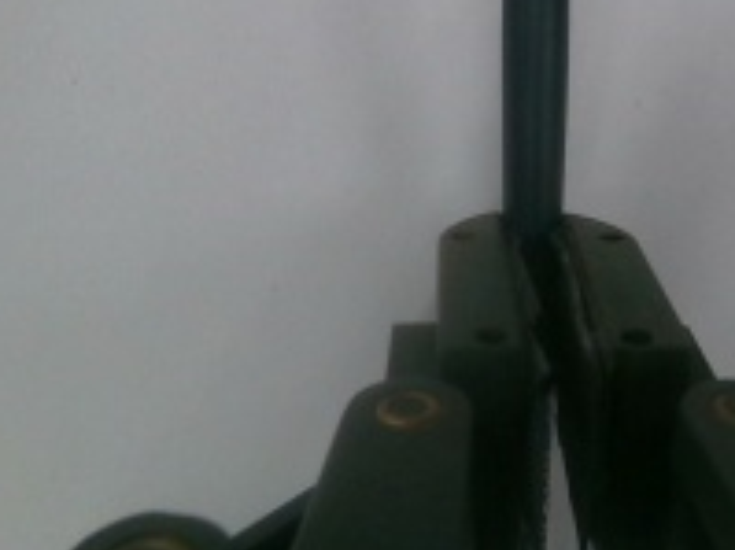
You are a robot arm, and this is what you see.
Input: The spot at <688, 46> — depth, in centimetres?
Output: 12.0 centimetres
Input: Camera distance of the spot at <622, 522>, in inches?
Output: 2.9 inches
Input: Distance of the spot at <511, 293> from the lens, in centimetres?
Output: 7.8 centimetres
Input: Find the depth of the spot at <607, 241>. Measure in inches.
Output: 3.4 inches
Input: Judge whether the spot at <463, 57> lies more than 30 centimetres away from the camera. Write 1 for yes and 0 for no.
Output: 0
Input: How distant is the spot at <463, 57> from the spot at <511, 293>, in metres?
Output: 0.056 metres
